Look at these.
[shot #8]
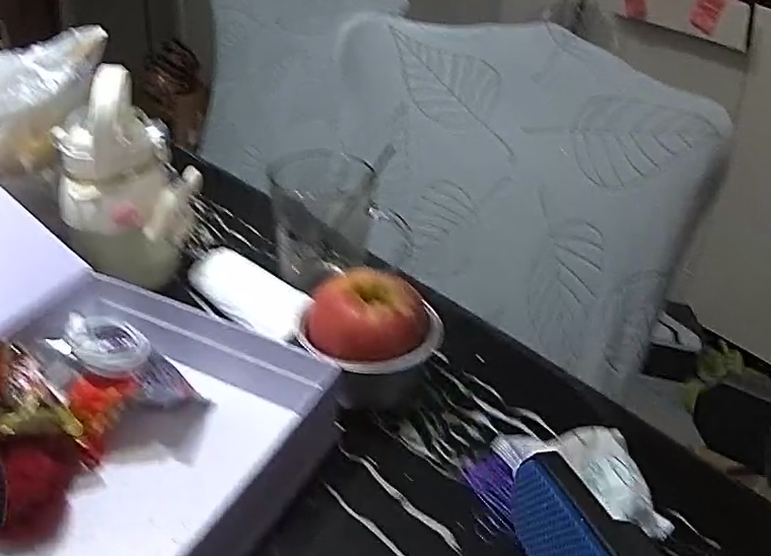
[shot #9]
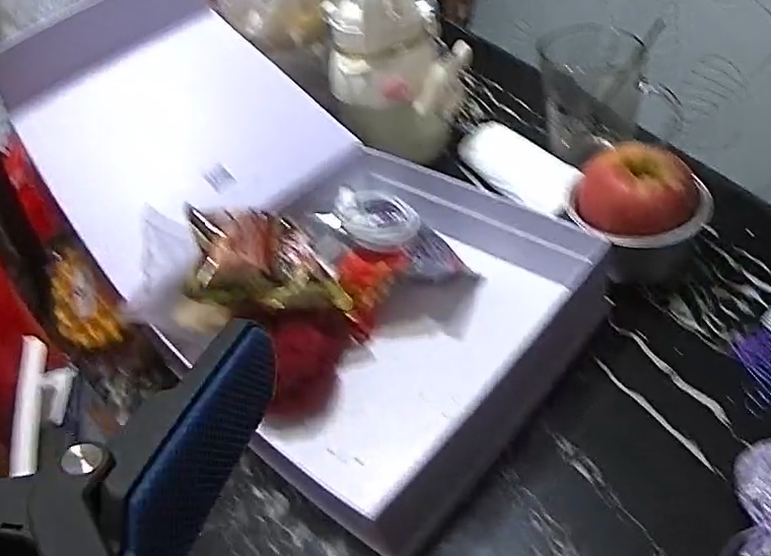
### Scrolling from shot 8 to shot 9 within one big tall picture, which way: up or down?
down

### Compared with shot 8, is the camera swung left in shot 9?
yes

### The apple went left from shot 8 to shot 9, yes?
no

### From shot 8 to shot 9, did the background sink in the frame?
no

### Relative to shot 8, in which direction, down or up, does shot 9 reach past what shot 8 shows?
down

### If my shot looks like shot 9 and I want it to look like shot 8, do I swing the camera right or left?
right

